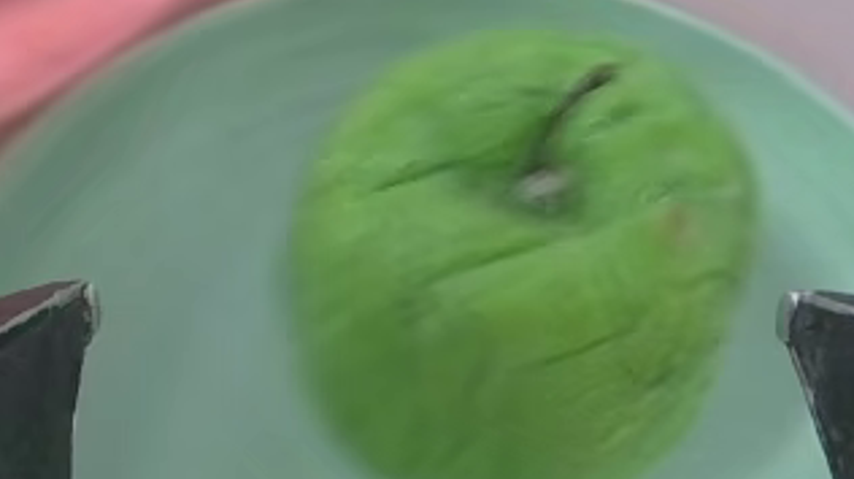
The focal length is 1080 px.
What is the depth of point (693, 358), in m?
0.151
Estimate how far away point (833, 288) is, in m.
0.203
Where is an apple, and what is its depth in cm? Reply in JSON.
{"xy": [522, 258], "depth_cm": 14.4}
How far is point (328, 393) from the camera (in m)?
0.161
